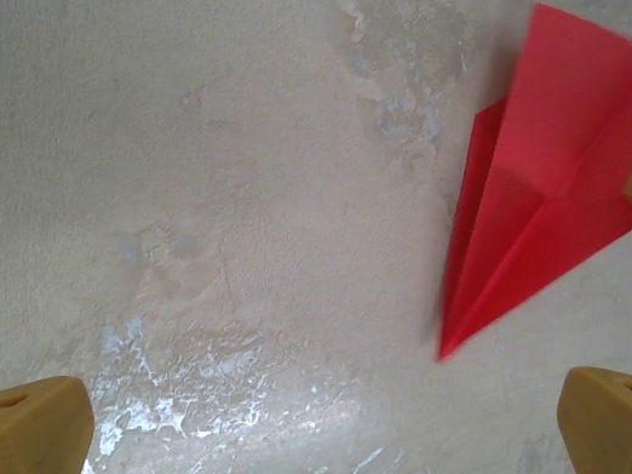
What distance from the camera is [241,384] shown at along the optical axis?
19.5 cm

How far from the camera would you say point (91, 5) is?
0.533 ft

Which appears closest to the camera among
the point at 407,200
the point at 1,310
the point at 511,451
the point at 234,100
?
the point at 1,310

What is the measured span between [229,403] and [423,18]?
0.206 m

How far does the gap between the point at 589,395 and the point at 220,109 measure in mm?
156

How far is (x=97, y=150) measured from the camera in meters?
0.165

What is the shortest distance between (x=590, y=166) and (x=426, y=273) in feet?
0.359

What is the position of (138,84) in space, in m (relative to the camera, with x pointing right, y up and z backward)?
(-0.065, 0.056, -0.171)

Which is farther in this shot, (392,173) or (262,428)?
(392,173)

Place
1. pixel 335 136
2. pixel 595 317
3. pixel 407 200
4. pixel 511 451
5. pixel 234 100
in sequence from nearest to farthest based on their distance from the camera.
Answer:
1. pixel 234 100
2. pixel 335 136
3. pixel 407 200
4. pixel 511 451
5. pixel 595 317

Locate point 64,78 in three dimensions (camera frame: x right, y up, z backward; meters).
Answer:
(-0.087, 0.055, -0.159)

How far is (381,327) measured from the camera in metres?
0.231

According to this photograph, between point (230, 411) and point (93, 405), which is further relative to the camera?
point (230, 411)

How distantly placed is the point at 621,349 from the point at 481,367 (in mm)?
148

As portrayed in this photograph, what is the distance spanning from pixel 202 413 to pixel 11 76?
0.455 feet

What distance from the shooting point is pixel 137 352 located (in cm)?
17.5

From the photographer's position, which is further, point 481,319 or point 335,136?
point 481,319

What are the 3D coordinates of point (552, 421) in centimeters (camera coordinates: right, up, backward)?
(15.0, -11.7, -30.1)

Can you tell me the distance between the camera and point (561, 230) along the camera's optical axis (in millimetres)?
241

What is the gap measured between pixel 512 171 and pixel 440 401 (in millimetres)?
130

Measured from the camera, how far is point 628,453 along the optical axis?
7.6 centimetres

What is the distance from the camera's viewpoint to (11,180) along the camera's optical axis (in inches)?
6.02

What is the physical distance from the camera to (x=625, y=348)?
13.47 inches
